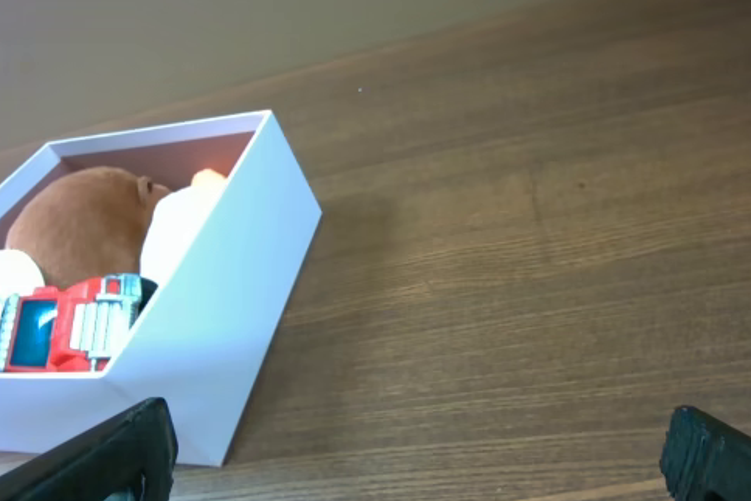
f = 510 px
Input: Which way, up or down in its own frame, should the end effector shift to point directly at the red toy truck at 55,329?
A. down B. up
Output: A
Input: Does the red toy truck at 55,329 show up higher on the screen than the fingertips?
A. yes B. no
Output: A
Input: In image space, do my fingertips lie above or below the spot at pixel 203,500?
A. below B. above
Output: B
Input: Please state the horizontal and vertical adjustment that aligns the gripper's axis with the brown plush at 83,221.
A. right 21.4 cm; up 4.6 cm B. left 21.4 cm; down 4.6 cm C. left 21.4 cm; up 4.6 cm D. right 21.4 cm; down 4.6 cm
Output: B
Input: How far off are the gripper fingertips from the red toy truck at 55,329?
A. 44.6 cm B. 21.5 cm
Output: B
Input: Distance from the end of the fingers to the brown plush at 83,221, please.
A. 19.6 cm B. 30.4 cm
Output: B
